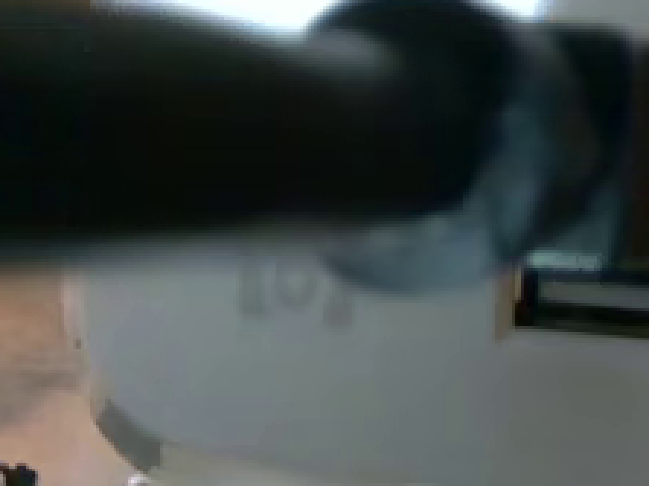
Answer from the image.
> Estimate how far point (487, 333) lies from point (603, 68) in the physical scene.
2.1cm
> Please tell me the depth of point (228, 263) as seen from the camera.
7.0cm
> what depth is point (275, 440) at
7.1cm
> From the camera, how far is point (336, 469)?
6.9cm
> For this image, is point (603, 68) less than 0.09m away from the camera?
yes
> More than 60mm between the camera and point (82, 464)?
yes
